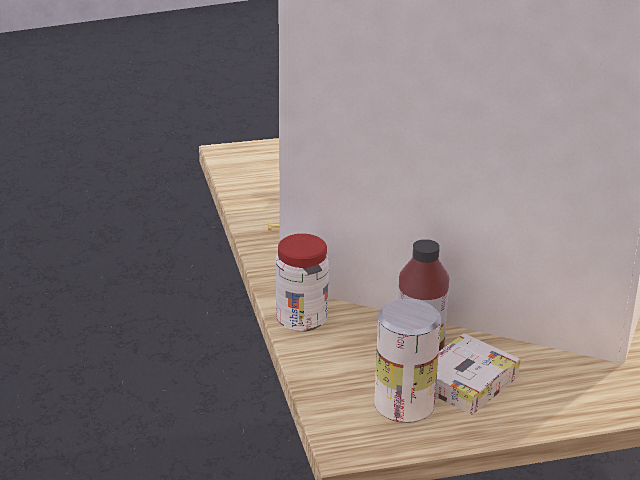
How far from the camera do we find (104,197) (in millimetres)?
3236

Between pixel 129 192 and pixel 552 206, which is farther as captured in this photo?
pixel 129 192

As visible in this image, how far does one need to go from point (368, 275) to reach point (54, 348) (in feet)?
4.26

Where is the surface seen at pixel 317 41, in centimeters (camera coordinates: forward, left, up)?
(140.9, 0.3, 22.1)

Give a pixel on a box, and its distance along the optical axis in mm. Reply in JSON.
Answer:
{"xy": [473, 373], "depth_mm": 1398}

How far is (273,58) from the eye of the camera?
404.6 centimetres

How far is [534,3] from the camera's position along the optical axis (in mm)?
1296

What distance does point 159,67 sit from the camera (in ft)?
13.03

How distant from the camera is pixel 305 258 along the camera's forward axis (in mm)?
1455

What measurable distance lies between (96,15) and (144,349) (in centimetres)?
196.1

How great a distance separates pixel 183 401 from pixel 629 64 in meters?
1.45

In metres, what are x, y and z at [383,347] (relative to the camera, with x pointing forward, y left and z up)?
(1.326, -0.067, -0.113)

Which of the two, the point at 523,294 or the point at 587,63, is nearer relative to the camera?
the point at 587,63

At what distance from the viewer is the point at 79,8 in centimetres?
427.3

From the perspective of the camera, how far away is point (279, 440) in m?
2.42

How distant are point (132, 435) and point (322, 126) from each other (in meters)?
1.15

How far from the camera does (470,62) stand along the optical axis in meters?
1.35

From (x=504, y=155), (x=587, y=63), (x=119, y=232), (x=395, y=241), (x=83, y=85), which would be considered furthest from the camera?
(x=83, y=85)
